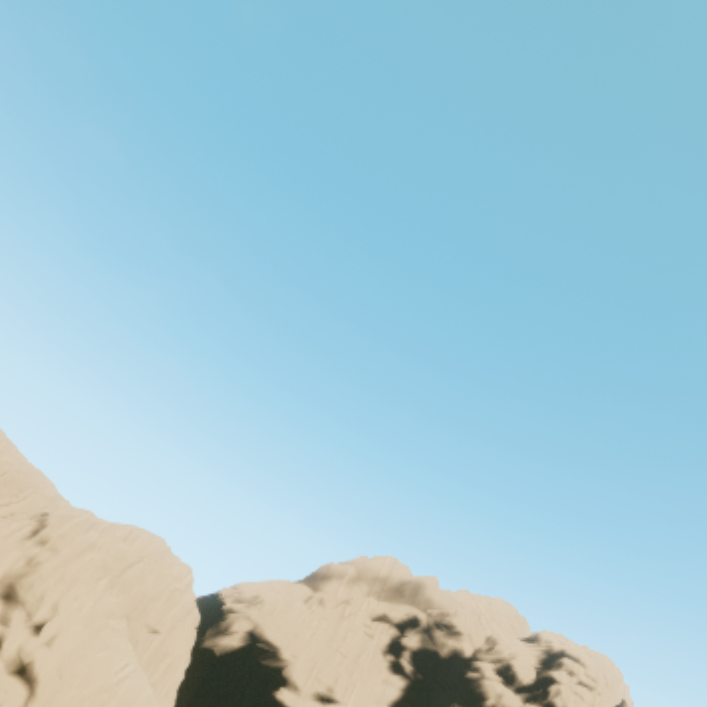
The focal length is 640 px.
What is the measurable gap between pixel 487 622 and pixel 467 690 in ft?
38.8

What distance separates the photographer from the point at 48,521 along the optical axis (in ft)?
138

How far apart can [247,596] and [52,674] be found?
27.5 metres

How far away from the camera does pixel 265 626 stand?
179ft

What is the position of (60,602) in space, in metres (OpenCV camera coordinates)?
(-17.80, 15.49, 36.97)

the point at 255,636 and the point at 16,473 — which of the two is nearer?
the point at 16,473

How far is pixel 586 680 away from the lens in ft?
174

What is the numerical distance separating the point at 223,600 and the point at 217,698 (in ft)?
31.0

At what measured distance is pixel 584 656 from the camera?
55.2 meters

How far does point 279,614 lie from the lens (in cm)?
5667

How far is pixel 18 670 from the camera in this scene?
32.8 meters

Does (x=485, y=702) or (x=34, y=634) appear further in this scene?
(x=485, y=702)

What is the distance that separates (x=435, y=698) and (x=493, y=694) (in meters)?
5.68

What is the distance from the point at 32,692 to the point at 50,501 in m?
18.8

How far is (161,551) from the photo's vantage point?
56064 mm

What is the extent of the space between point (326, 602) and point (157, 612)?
1898cm

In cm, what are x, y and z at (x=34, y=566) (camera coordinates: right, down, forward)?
(-1977, 1363, 3816)

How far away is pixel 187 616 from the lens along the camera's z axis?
52829 millimetres

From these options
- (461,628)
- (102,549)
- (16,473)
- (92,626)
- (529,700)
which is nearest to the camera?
(92,626)

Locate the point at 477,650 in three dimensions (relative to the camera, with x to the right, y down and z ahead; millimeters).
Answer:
(12232, 29628, 58135)

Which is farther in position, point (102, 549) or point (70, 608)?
point (102, 549)

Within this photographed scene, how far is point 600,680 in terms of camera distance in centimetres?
5329

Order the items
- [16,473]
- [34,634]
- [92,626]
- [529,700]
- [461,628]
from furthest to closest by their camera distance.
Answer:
[461,628]
[529,700]
[16,473]
[92,626]
[34,634]
